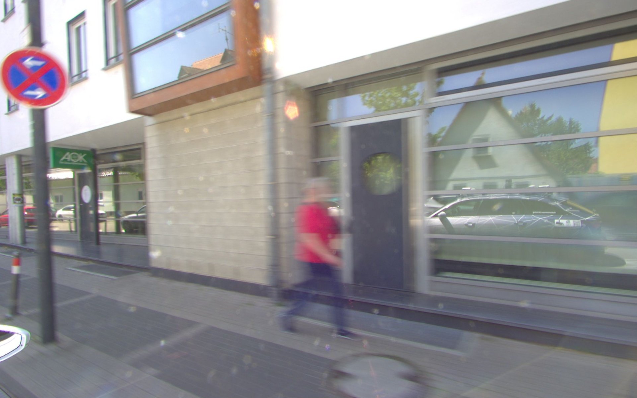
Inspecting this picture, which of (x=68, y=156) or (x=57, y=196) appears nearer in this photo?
(x=68, y=156)

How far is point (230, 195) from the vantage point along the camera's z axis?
5139 millimetres

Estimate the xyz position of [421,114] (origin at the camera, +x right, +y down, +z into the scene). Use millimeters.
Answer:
(1309, -1024, 4159)

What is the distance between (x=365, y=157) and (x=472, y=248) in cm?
179

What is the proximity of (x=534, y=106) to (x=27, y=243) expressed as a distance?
45.8ft

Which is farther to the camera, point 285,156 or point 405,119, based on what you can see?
point 285,156

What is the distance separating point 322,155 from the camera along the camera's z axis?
17.2ft

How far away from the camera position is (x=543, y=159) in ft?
12.0

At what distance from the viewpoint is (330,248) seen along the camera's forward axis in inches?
136

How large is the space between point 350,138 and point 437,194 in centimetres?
141

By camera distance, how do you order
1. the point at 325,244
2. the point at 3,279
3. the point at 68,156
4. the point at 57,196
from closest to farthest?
the point at 325,244, the point at 3,279, the point at 68,156, the point at 57,196

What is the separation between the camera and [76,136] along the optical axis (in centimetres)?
838

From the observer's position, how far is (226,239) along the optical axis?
17.0 ft

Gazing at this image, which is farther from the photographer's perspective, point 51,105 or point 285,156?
point 285,156

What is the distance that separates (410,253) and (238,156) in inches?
113

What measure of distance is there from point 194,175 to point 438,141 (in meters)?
3.91

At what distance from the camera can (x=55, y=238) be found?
11.6 m

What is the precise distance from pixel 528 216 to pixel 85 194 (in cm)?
1244

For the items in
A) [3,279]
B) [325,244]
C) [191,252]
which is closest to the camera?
[325,244]

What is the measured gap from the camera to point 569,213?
11.8 ft

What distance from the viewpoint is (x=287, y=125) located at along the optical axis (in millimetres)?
4623

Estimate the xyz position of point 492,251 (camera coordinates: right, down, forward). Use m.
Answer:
(2.11, 0.61, 3.94)

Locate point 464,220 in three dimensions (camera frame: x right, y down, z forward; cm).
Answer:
(185, 26, 413)
